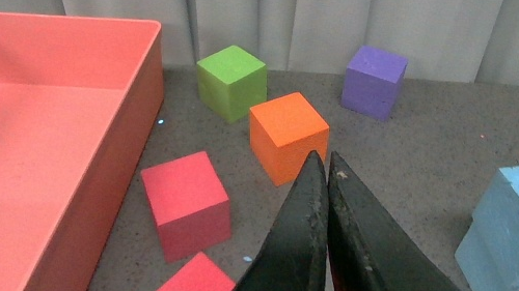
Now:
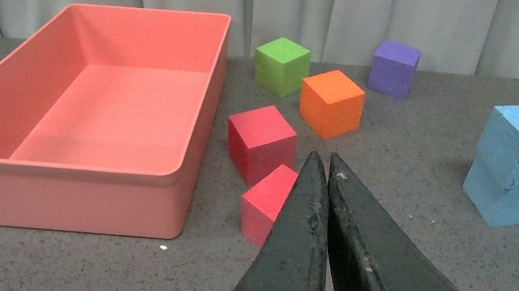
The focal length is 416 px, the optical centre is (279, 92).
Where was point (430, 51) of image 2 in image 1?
[419, 56]
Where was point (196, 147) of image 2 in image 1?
[82, 229]
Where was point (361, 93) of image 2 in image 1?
[324, 128]
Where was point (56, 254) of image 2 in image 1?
out of view
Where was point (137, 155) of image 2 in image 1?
[28, 219]
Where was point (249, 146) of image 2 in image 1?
[160, 221]
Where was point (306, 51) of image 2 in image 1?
[261, 64]
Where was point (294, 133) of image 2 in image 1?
[224, 195]
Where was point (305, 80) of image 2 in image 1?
[253, 109]
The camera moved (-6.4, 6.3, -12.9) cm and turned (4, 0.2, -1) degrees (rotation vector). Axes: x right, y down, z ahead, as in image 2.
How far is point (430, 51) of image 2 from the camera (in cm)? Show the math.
Same point in image 1: (419, 56)
Lens distortion: small
With the camera's turn undone = (419, 56) rotated by (-4, -0.2, 1) degrees = (417, 88)
Shift in y = 88 - 51 = 37 px
Pixels from centre = 88 - 92 = -4 px
Depth = (focal length * move down - pixels from centre * move ahead) / shift = (416 * 6.3 - (-4) * (-12.9)) / 37 = (2620.8 - 51.6) / 37 = 2569.2 / 37 = 69.4 cm
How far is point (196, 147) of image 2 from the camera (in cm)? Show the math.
Same point in image 1: (82, 229)
Lens distortion: small
With the camera's turn undone = (82, 229) rotated by (-4, -0.2, 1) degrees = (72, 259)
Shift in x = 72 - 196 = -124 px
Pixels from centre = 72 - 279 = -207 px
Depth = (focal length * move right - pixels from centre * move ahead) / shift = (416 * (-6.4) - (-207) * (-12.9)) / (-124) = (-2662.4 - 2670.3) / (-124) = -5332.7 / (-124) = 43.0 cm
